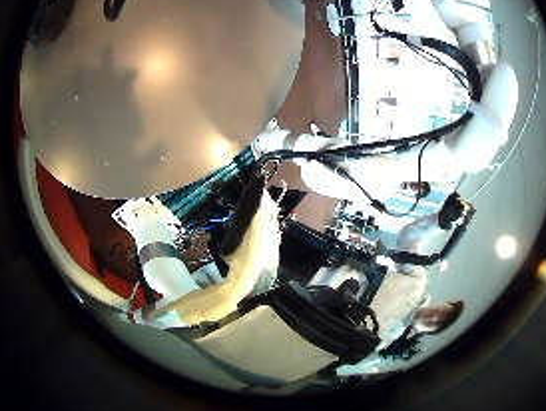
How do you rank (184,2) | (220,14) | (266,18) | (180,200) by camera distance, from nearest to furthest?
(184,2) < (220,14) < (266,18) < (180,200)

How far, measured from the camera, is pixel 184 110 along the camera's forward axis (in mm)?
228

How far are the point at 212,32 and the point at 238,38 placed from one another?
0.067 meters

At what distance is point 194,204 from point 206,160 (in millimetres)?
180

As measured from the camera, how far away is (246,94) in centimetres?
28.7

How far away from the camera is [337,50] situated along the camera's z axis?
1.414 metres

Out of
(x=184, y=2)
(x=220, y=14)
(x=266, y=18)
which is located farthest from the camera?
(x=266, y=18)

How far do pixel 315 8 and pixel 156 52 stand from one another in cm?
231.2

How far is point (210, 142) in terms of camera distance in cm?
30.4

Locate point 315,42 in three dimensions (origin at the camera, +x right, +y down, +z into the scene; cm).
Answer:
(53.6, -191.4, 104.5)

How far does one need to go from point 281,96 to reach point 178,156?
1.065 ft

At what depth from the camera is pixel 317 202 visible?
3.067m

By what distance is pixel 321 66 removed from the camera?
1.351m

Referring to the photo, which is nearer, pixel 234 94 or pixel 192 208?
pixel 234 94

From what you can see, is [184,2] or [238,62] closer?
[184,2]

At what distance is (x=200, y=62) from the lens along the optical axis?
0.597 feet

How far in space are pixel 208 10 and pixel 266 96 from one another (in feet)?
0.851

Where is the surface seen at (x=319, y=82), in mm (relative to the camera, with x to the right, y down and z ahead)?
(646, -1571, 1488)

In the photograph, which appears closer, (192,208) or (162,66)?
(162,66)

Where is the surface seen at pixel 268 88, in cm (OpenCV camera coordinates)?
(-2.0, -29.6, 31.4)

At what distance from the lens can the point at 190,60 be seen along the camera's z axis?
0.556 ft

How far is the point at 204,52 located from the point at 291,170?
1.786m

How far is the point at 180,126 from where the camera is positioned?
24.2cm
